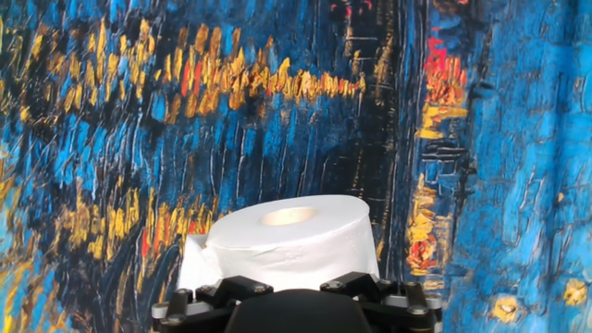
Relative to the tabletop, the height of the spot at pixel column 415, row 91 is zero inches.
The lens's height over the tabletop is fourteen inches.
